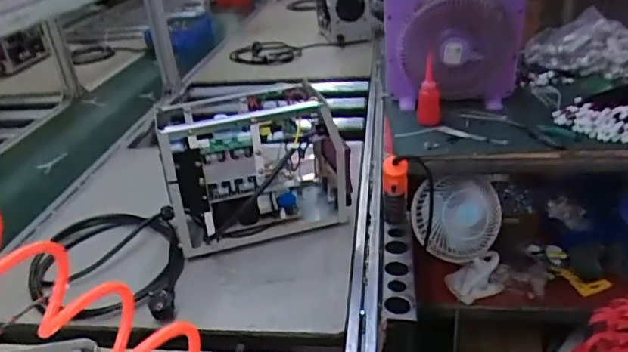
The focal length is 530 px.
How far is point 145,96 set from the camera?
172.5 centimetres

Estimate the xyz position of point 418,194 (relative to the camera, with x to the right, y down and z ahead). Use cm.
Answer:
(23.4, 4.1, 118.8)

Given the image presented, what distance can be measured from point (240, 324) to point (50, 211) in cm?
59.7

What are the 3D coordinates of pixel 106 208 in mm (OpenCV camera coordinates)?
(-568, 88, 1456)

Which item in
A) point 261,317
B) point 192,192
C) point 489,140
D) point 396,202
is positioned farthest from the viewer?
point 489,140

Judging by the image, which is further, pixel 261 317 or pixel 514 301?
pixel 514 301

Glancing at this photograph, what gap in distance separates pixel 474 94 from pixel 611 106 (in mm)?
286

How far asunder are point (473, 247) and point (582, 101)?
0.396m

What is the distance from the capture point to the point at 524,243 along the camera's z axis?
1.394 meters

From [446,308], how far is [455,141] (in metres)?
0.429

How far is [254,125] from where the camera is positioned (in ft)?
2.854

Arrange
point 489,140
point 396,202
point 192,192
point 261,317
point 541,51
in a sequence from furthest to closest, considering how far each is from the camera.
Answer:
point 541,51
point 489,140
point 396,202
point 192,192
point 261,317

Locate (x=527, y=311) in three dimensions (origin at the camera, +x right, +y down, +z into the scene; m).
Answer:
(0.523, 0.332, 1.302)

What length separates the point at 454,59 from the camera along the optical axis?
3.789ft

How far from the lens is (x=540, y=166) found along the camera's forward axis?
3.624 ft

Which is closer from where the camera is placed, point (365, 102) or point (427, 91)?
point (427, 91)

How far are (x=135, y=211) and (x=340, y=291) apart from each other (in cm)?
84.6

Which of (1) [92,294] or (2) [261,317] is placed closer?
(1) [92,294]

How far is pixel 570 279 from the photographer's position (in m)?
1.287

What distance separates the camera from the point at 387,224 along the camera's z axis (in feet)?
3.235

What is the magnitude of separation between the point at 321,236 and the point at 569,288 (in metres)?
0.713

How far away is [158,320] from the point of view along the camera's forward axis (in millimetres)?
779

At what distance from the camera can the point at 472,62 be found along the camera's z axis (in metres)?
1.164
